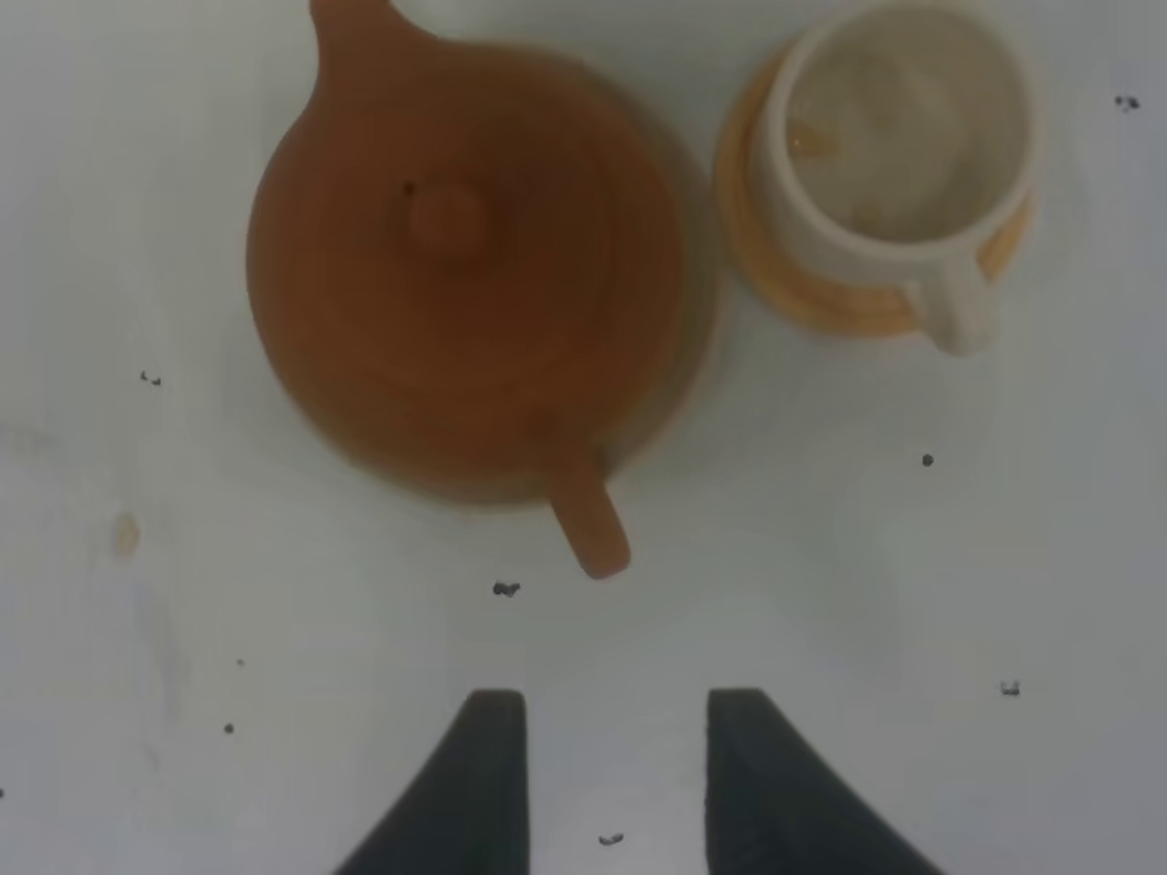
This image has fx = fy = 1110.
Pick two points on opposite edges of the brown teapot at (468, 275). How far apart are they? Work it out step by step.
Physical span ≈ 10.4 cm
Endpoints: (255, 198), (699, 360)
Apparent span = √((699 − 255)² + (360 − 198)²) = 473 px
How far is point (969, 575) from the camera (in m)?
0.257
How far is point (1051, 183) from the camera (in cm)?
25.8
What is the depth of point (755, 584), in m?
0.261
